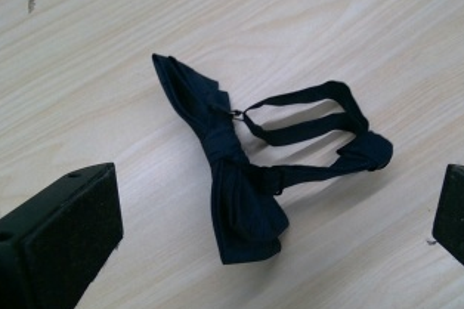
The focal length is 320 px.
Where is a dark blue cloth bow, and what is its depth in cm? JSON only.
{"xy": [250, 221], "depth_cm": 14.6}
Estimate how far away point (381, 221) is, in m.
0.172
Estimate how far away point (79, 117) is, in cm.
21.0
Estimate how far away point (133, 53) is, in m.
0.218
